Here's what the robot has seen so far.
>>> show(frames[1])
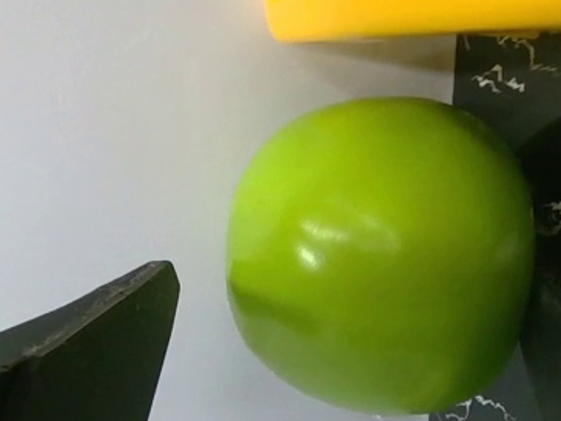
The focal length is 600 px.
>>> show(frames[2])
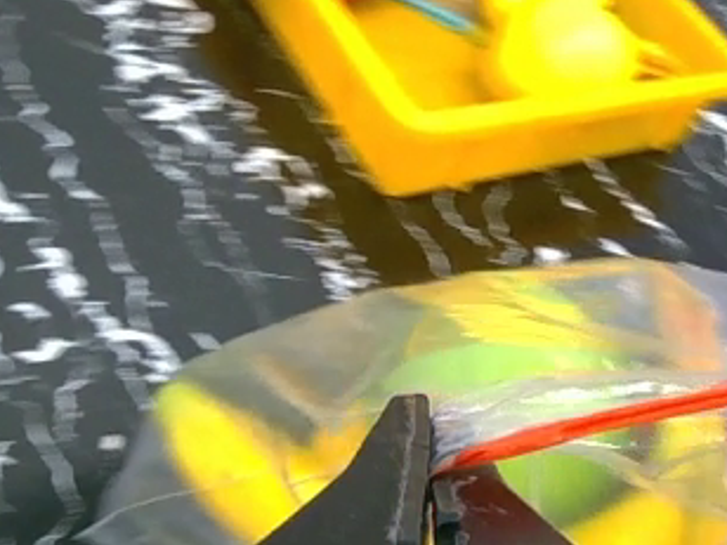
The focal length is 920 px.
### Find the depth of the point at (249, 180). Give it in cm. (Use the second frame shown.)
45.3 centimeters.

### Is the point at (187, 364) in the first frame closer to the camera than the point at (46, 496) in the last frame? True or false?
True.

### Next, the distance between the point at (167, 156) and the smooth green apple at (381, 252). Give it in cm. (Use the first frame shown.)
9.0 centimeters.

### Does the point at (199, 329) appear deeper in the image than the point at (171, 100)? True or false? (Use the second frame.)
False.

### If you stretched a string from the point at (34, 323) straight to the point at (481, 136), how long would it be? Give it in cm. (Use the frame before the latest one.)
9.5 centimeters.

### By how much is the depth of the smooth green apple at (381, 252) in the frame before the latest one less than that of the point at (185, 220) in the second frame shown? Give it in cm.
31.1 centimeters.

